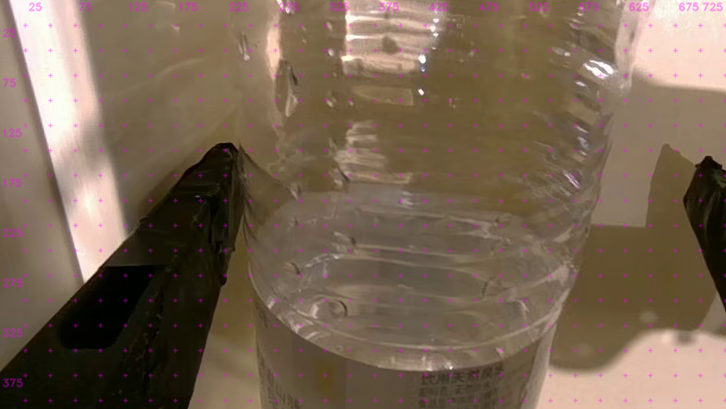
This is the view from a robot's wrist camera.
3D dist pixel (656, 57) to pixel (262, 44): 9 centimeters
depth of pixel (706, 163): 13 centimeters
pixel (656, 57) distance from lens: 13 centimeters
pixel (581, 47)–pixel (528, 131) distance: 2 centimeters
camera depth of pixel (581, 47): 11 centimeters
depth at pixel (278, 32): 11 centimeters
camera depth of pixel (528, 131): 11 centimeters
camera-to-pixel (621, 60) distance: 11 centimeters
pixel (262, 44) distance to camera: 12 centimeters
